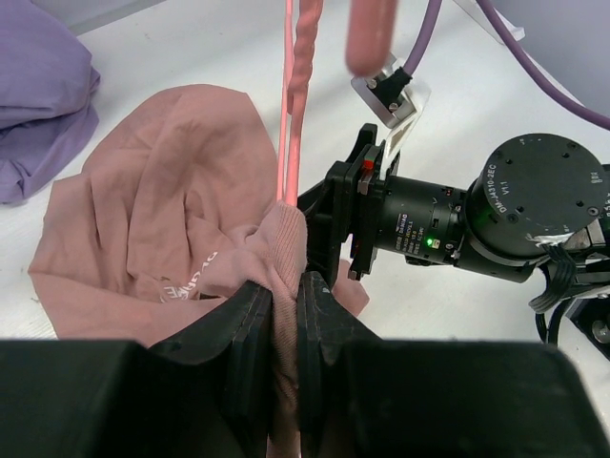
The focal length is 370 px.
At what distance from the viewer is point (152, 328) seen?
352mm

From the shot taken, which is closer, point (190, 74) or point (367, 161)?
point (367, 161)

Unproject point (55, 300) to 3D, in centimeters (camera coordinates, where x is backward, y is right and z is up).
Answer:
(-35.2, -23.4, -6.2)

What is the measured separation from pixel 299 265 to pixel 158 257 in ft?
1.031

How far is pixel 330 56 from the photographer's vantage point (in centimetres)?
56.2

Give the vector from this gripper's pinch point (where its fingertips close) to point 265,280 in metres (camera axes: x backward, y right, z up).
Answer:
(0.033, -0.006, 0.003)

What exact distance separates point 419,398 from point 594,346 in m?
0.593

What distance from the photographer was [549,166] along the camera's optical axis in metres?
0.180

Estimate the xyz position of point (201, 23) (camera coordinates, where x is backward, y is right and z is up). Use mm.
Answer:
(-538, -145, 308)

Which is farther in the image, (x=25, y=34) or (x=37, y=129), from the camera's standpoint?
(x=37, y=129)

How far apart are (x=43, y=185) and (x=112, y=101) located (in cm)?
13.6

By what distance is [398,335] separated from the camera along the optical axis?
1.434ft

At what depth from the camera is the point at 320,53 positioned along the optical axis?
0.560m

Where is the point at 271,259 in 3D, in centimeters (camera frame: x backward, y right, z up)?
(-11.8, -0.9, -0.8)

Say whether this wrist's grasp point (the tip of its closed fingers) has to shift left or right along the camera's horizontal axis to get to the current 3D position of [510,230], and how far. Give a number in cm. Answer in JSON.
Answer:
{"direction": "right", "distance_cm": 11.0}

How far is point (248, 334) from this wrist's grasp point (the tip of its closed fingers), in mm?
68

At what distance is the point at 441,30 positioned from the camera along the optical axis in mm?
629

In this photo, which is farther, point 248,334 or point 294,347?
point 294,347

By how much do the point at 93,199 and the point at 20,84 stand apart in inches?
5.34

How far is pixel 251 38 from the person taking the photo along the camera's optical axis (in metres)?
0.544

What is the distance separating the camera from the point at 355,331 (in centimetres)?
8.4

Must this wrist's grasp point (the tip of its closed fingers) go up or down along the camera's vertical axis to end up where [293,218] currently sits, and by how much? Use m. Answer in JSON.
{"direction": "up", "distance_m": 0.022}

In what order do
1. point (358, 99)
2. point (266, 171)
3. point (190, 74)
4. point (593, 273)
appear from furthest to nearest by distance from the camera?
point (358, 99)
point (190, 74)
point (266, 171)
point (593, 273)

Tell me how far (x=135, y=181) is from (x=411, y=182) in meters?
0.304

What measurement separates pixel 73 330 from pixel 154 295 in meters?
0.081

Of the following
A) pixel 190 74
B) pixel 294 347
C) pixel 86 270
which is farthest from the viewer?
pixel 190 74

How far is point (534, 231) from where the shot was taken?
175mm
